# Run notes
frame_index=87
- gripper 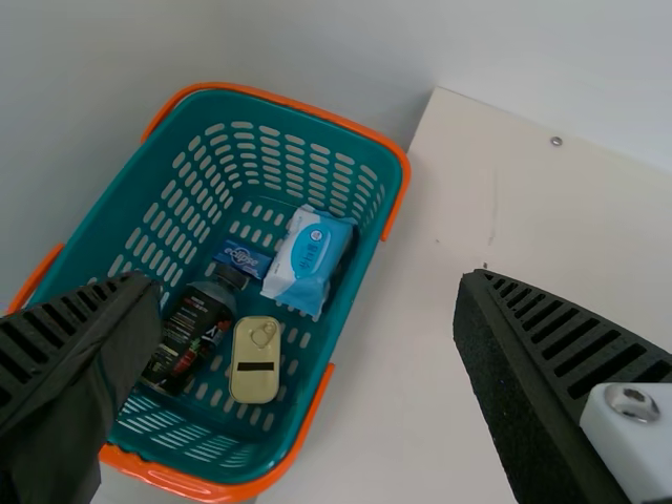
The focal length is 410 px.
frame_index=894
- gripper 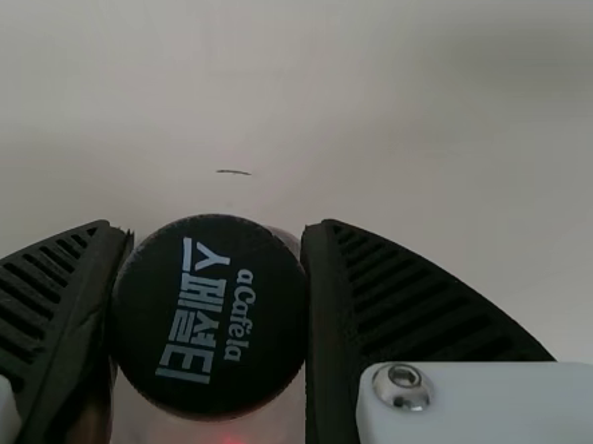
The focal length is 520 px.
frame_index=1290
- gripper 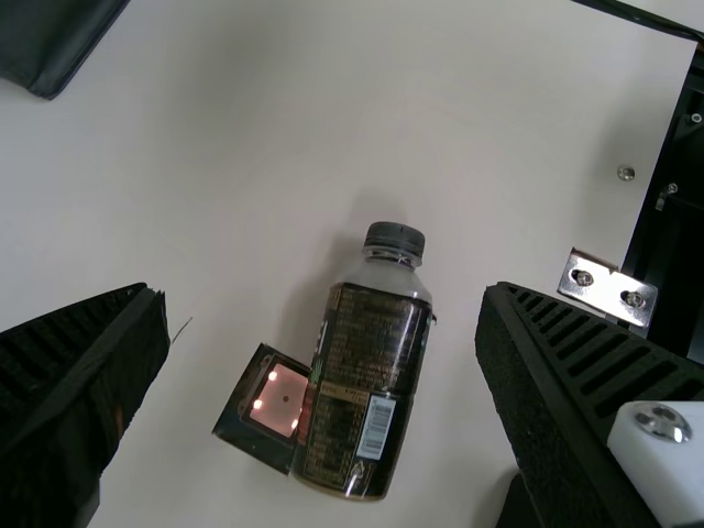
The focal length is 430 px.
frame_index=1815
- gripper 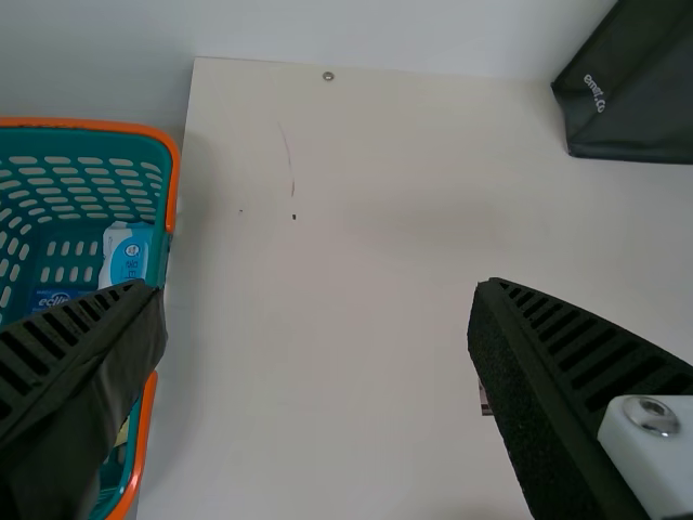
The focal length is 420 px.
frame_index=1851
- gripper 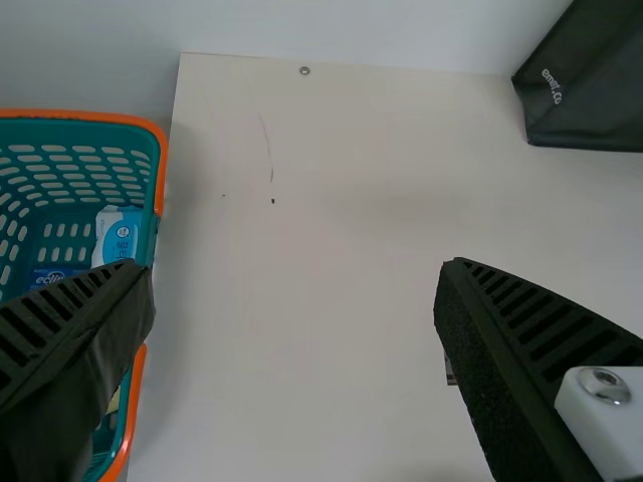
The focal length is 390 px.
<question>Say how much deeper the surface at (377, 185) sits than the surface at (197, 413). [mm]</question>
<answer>120 mm</answer>
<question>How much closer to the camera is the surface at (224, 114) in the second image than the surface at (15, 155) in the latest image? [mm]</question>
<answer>145 mm</answer>
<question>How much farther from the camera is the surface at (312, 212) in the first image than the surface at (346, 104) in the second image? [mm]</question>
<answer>251 mm</answer>
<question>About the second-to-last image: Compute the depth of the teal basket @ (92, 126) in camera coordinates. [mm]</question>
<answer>428 mm</answer>
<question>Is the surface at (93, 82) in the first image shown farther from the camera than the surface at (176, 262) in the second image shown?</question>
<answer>yes</answer>
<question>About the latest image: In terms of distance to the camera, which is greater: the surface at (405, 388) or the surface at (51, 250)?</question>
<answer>the surface at (51, 250)</answer>
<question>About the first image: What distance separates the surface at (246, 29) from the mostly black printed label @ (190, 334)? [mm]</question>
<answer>432 mm</answer>
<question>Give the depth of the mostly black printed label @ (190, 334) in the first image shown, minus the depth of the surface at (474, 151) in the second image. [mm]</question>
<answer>128 mm</answer>
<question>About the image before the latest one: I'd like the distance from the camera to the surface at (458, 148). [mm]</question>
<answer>531 mm</answer>
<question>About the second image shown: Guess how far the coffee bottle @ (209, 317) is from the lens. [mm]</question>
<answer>99 mm</answer>
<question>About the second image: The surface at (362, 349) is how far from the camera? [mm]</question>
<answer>85 mm</answer>
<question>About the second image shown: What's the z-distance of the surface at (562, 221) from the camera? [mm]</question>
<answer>340 mm</answer>
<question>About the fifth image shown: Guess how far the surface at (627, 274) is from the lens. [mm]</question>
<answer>490 mm</answer>
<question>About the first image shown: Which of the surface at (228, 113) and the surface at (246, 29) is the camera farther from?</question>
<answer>the surface at (246, 29)</answer>
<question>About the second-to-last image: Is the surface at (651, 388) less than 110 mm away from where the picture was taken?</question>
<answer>yes</answer>
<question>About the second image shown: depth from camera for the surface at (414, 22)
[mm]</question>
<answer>366 mm</answer>
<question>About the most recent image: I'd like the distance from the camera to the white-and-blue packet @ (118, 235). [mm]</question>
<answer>518 mm</answer>
